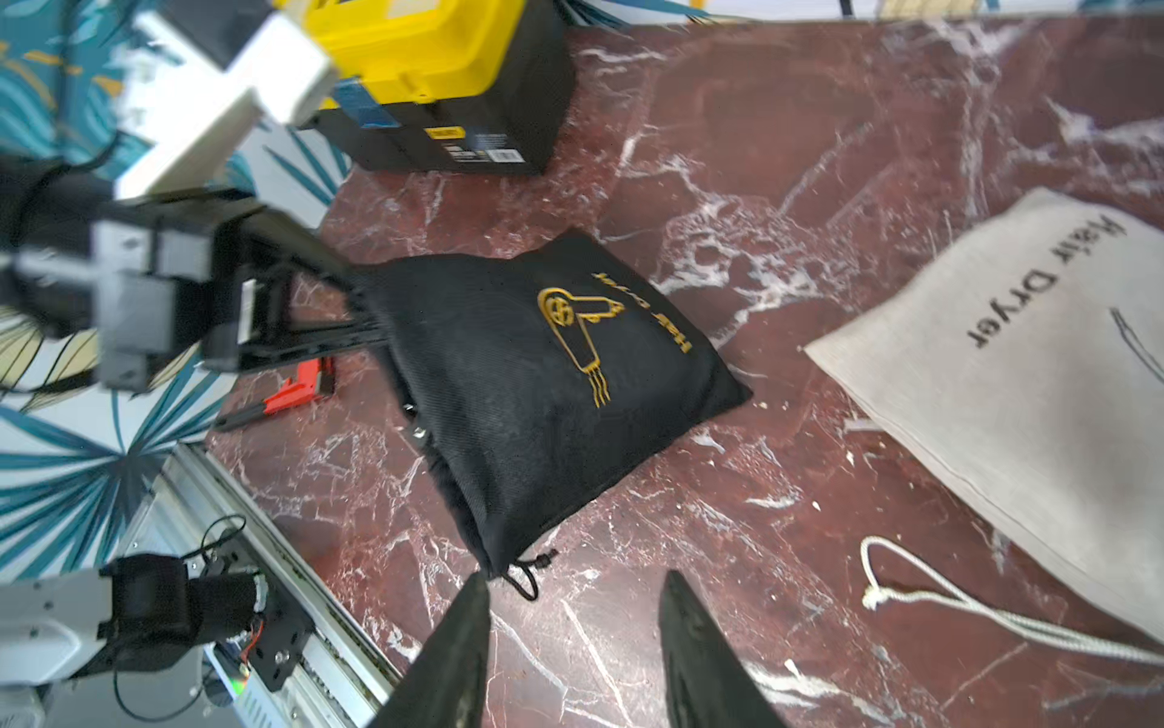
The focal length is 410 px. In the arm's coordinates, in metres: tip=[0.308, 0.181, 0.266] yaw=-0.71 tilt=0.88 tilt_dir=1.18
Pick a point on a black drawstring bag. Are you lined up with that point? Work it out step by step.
Black drawstring bag: at (535, 378)
Where the gripper would land, going straight down: (690, 545)
Offset right in the picture ≈ -0.058 m
Offset up in the picture ≈ 0.083 m
Picture right, in the arm's axes = (cos(yaw), sin(yaw)) = (cos(-0.71), sin(-0.71)) = (0.758, -0.652)
Picture up, in the arm's axes = (-sin(yaw), cos(yaw)) = (0.652, 0.758)
Move = offset right × picture right + offset up × picture up = -0.058 × (0.758, -0.652) + 0.083 × (0.652, 0.758) = (0.010, 0.101) m
Goal = tip + move = (0.308, 0.181) + (0.010, 0.101) = (0.318, 0.282) m
Distance to move = √(0.010² + 0.101²) = 0.101 m
Lined up (within 0.02 m)? 0.101 ≥ 0.02, so no
